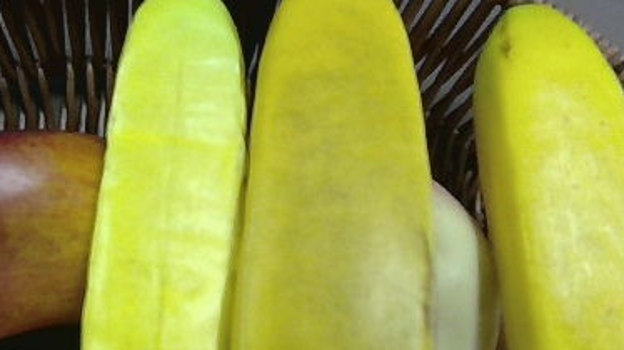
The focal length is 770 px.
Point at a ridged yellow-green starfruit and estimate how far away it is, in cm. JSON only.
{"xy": [159, 300], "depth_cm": 15.4}
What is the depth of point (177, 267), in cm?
15.6
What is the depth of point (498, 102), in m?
0.185
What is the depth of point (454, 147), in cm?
25.6
